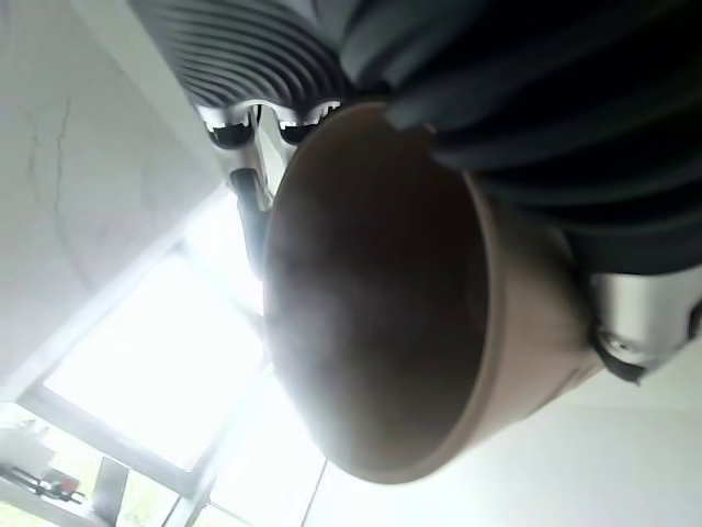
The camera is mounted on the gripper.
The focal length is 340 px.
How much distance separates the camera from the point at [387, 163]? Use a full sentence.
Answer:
Measured from the camera, the point at [387, 163] is 0.110 m away.
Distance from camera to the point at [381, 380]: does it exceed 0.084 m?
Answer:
yep
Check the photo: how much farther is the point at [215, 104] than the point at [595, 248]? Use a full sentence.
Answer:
Measured from the camera, the point at [215, 104] sits behind the point at [595, 248] by 0.069 m.
